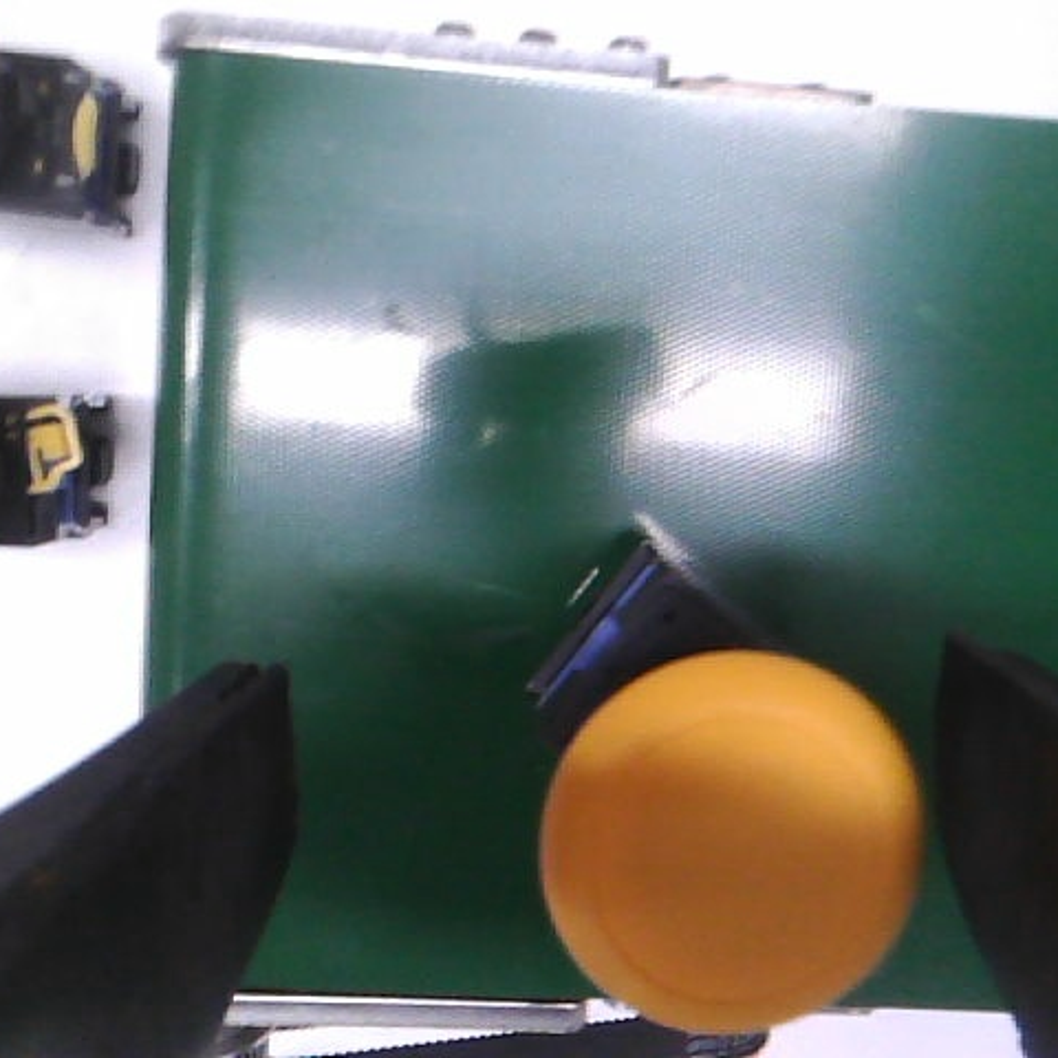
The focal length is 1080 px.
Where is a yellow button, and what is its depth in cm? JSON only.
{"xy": [735, 814], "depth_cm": 11.3}
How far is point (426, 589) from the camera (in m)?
0.178
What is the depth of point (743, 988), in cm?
11.3
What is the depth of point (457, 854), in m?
0.181
